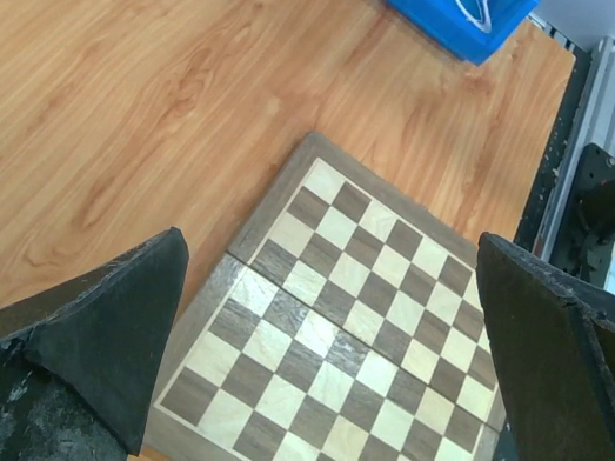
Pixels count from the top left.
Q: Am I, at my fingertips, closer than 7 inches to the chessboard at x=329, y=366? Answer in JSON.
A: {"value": false}
